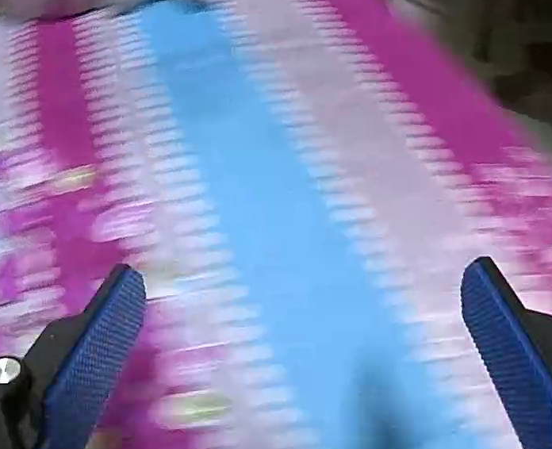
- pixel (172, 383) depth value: 16.8 centimetres
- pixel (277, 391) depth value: 16.8 centimetres
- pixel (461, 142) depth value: 23.7 centimetres
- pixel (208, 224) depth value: 20.5 centimetres
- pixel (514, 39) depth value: 144.9 centimetres
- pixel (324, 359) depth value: 17.5 centimetres
